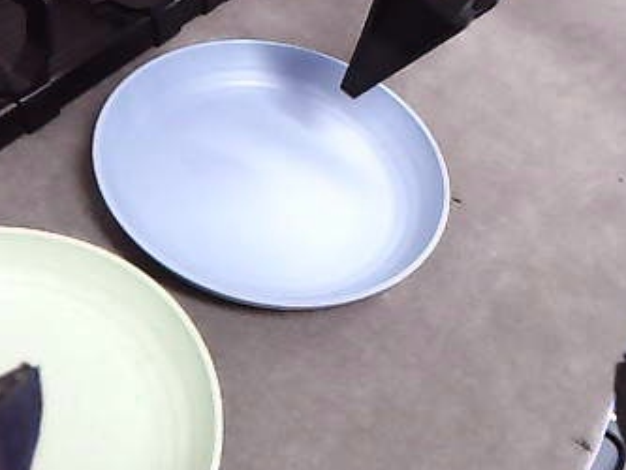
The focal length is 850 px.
### Is distance camera to the blue plate @ (269, 166) smaller than 50 in? (yes/no)
yes

### How far away does the spot at pixel (388, 143) sit from the point where this was shot (inches)? Roughly is fine.
21

### am i right that the spot at pixel (343, 81) is further from camera than the spot at pixel (61, 393)
(yes/no)
yes

### Compute the depth of the spot at pixel (232, 416) in camera coordinates. Measure in inches. Roughly is fine.
16

### Work out how far the spot at pixel (547, 12) is from the camera's viewpoint. Measure in inches. Roughly is fine.
26

### Which one is more in the foreground, the spot at pixel (397, 457) or the spot at pixel (512, 153)?
spot at pixel (397, 457)

